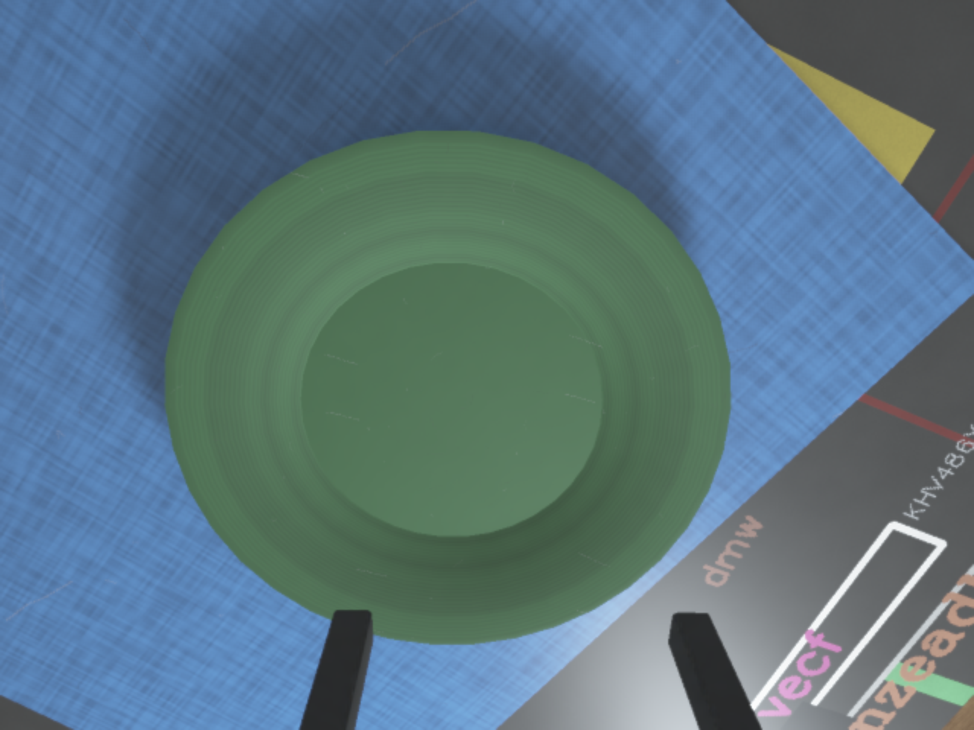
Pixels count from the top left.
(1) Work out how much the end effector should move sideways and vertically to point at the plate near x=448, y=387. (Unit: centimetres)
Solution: 2.0 cm to the left / 1.0 cm up
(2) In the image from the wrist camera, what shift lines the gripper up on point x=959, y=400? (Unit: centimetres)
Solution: 17.2 cm to the right / 0.0 cm up
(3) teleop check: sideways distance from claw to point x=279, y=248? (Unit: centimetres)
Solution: 7.1 cm to the left
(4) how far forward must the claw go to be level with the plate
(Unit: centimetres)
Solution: ~10.4 cm
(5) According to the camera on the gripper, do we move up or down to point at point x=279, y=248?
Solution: up
